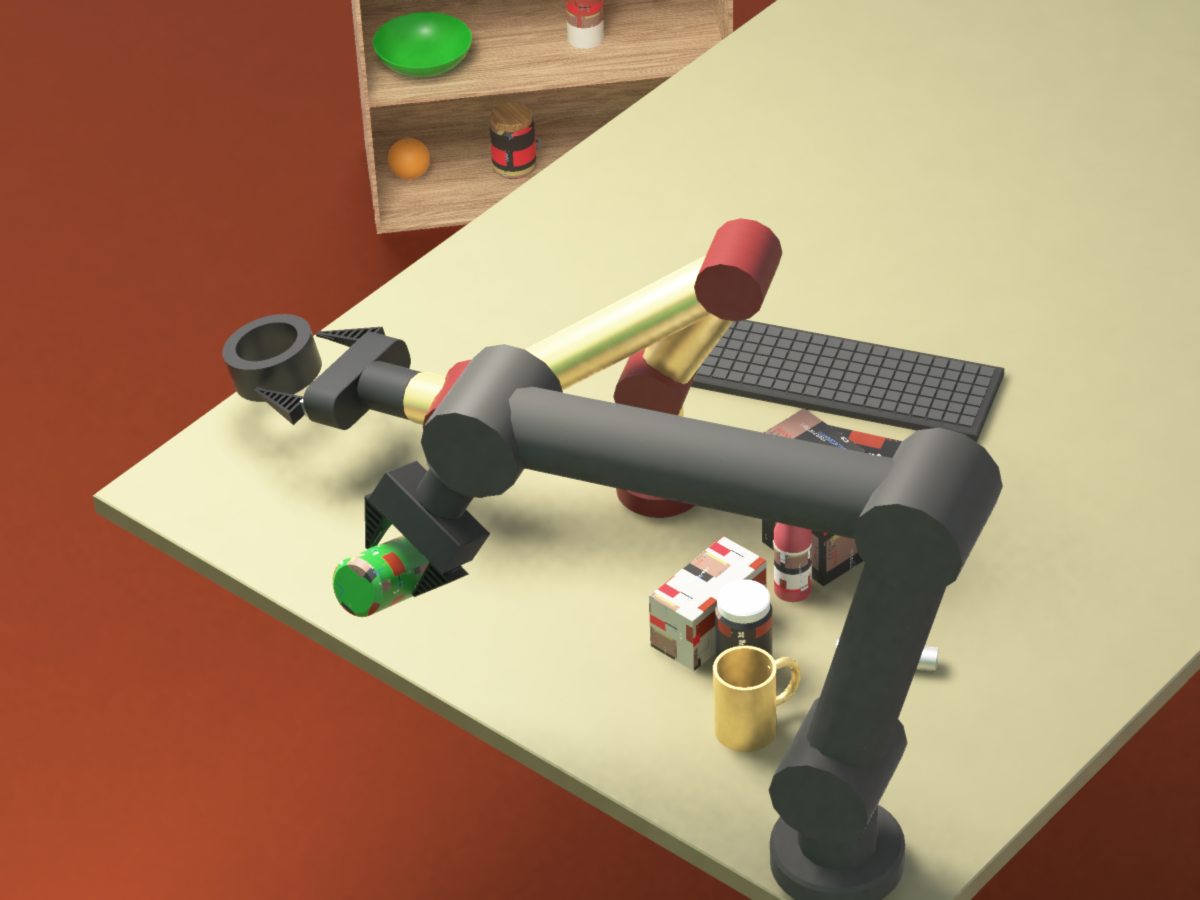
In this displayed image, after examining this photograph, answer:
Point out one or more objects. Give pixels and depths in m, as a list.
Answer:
- box (697, 601): 3.874 m

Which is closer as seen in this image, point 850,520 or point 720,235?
point 850,520

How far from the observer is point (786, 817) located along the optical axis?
357.8cm

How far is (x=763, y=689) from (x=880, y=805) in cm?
17.3

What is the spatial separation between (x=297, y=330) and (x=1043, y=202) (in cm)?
100.1

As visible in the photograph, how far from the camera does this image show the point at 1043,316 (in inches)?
171.29

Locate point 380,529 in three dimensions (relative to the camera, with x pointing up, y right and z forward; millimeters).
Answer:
(-82, -227, 3667)

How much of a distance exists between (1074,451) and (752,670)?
0.573 metres

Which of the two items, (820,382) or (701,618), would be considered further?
(820,382)

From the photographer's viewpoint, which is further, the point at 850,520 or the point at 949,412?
the point at 949,412

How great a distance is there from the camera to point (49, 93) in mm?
6249

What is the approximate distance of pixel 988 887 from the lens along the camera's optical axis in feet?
15.625

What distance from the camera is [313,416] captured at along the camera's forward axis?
4078 mm

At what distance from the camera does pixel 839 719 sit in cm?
348.3

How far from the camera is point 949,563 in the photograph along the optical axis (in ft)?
10.707

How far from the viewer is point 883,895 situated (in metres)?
3.633

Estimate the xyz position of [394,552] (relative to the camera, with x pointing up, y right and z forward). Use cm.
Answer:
(-10.5, -21.1, 365.4)

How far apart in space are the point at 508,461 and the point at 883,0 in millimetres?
1587
